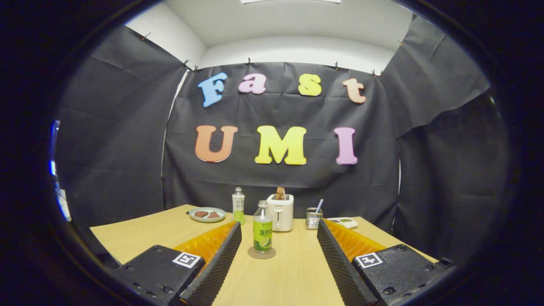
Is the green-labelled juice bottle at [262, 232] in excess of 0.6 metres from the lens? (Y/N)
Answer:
N.
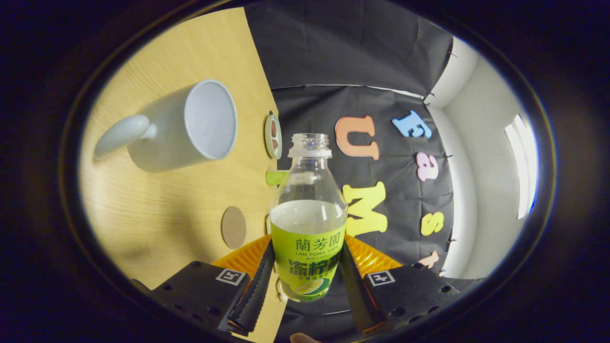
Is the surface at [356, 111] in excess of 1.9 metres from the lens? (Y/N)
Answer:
N.
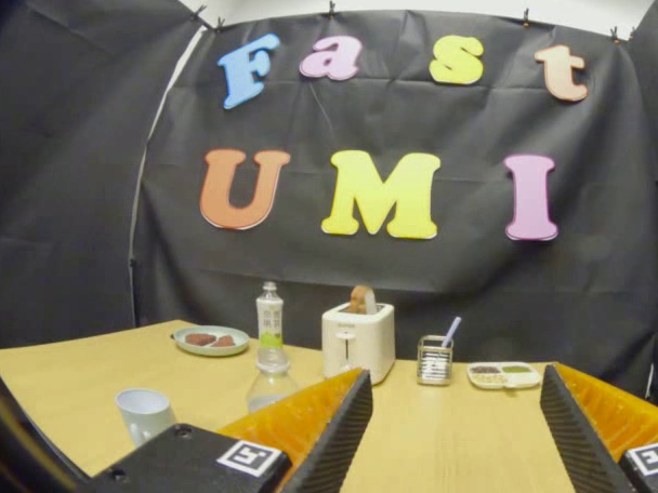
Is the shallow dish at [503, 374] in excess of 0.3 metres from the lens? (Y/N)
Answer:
Y.
